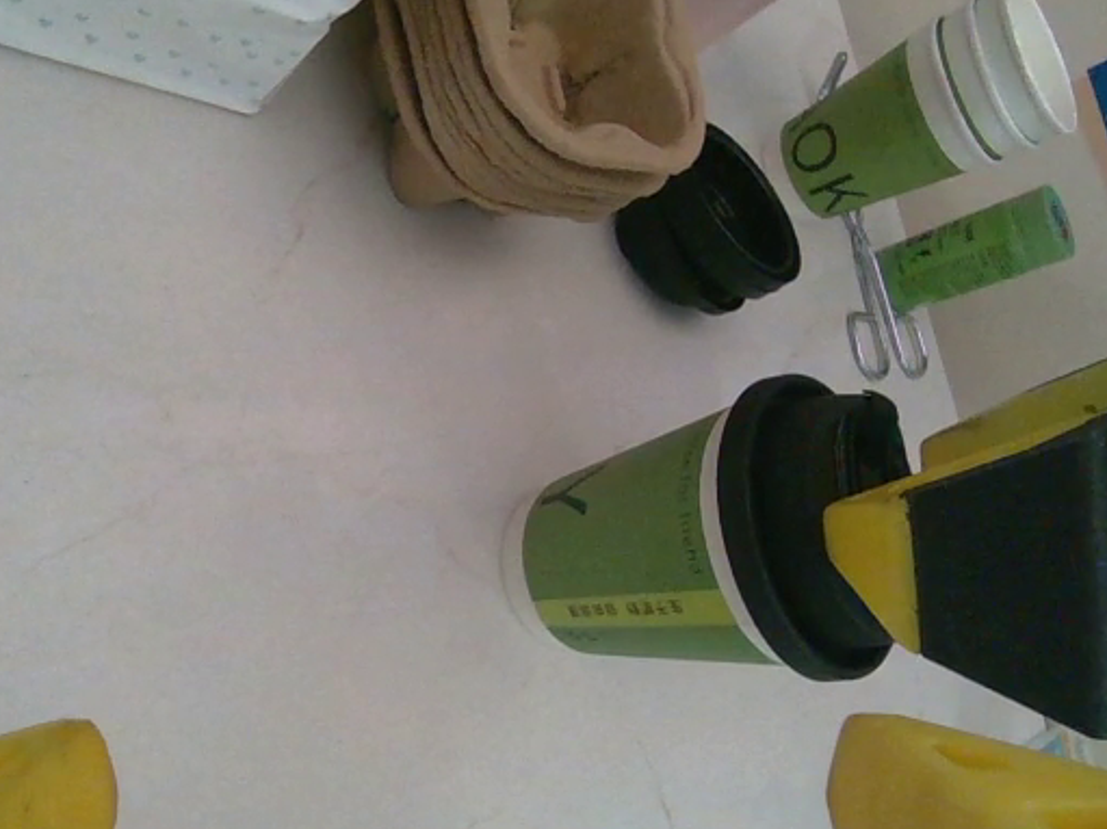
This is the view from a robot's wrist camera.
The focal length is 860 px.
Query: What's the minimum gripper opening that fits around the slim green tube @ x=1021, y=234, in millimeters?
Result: about 47mm
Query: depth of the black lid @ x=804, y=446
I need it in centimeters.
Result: about 22.4cm
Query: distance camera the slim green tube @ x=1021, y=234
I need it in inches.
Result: about 20.9in
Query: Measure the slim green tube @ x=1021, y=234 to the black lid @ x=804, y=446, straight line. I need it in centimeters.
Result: about 42.6cm
